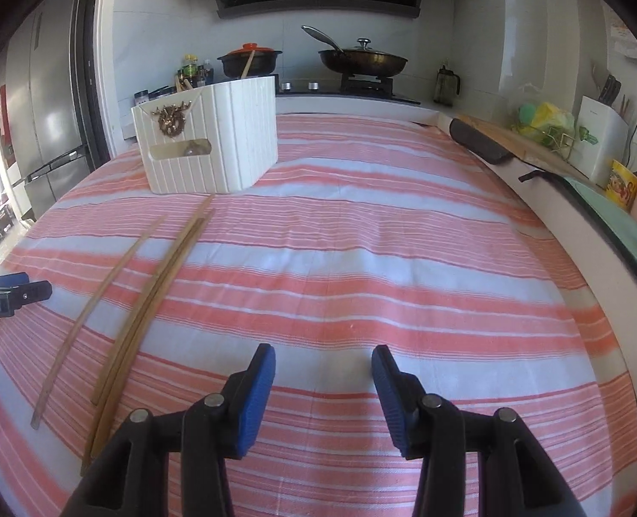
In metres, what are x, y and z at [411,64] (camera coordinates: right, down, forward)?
(0.426, -0.921, 0.925)

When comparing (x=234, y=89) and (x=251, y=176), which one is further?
(x=251, y=176)

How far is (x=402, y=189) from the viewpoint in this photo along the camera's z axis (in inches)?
11.11

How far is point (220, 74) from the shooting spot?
1.001 meters

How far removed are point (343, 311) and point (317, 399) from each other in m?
0.057

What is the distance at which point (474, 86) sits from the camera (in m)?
0.705

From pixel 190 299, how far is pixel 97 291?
0.100m

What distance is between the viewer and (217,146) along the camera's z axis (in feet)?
0.785

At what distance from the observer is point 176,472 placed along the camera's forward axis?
0.078 m

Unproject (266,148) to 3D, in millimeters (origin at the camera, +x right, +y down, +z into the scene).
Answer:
(-64, -137, 303)

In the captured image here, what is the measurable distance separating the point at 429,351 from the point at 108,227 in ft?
1.119

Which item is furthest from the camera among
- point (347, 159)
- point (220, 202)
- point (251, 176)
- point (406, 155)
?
point (406, 155)

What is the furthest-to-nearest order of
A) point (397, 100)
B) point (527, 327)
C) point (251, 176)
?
point (397, 100) → point (251, 176) → point (527, 327)

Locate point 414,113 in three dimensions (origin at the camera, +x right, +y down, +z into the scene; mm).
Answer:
(261, -405, 612)

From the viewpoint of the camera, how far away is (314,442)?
9.6 cm

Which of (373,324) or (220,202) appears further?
(220,202)

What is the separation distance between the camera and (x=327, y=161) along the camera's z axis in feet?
1.107

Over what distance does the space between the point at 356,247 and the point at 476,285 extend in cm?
9.7

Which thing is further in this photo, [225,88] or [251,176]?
[251,176]

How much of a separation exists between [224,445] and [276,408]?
56mm

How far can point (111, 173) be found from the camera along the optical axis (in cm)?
38.7

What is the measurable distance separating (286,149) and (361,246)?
26.0 cm

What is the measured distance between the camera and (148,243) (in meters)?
0.209
